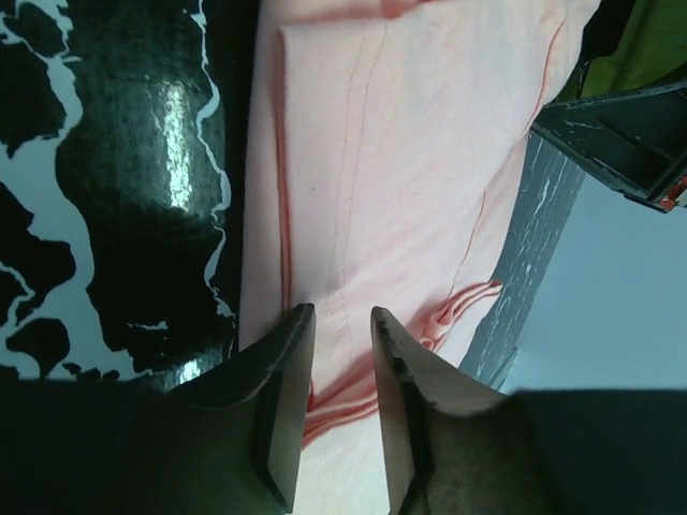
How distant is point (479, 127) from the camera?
7.46 inches

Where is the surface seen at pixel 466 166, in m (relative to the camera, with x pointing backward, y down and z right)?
(-0.196, -0.044, 0.057)

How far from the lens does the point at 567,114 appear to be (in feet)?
0.82

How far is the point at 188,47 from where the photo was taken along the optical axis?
0.278 feet

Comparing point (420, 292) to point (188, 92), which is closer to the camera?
point (188, 92)

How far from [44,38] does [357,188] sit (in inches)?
3.65

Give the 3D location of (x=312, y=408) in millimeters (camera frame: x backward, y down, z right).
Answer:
(-174, 61, -13)

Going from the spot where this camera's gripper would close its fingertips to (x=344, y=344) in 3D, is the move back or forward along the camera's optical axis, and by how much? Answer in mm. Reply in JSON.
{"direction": "forward", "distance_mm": 25}

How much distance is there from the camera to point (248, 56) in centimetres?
9.6

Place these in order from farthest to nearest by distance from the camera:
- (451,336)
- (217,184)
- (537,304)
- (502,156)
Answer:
(537,304), (451,336), (502,156), (217,184)

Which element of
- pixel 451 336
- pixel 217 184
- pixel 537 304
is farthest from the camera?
pixel 537 304

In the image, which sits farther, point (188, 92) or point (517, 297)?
point (517, 297)

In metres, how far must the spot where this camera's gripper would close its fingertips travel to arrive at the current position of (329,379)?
0.04

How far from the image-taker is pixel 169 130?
0.290ft

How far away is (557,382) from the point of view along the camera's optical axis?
0.84 m

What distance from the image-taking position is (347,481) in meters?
0.24

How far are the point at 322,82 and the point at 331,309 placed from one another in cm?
8.2

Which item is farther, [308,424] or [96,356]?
[308,424]

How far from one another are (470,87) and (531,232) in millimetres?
336

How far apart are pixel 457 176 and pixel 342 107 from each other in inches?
3.52

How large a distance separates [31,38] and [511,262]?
1.447ft

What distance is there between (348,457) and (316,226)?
5.88 inches

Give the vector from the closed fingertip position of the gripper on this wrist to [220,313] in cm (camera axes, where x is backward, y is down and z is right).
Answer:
(2.6, -0.4, -3.5)

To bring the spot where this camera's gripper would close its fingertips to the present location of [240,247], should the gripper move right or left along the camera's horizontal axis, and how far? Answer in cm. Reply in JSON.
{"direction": "left", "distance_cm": 2.8}

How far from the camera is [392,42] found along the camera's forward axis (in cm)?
12.5

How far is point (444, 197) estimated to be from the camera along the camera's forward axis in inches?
7.60

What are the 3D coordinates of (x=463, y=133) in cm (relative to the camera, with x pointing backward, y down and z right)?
(-18.1, -5.6, 5.1)
